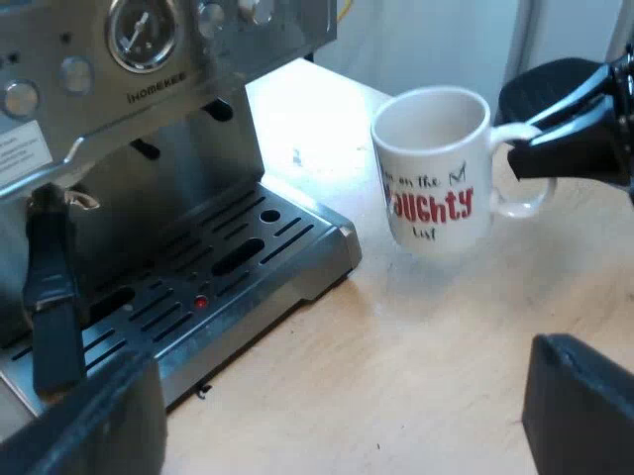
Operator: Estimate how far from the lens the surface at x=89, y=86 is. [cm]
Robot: 30.3 centimeters
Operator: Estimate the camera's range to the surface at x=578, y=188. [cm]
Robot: 66.9 centimeters
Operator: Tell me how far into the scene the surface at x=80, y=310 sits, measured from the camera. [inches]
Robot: 11.6 inches
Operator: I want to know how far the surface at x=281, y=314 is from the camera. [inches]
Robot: 20.0 inches
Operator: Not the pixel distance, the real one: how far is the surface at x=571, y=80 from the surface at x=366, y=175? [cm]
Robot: 73.9 centimeters
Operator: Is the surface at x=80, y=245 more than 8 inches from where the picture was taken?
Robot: Yes
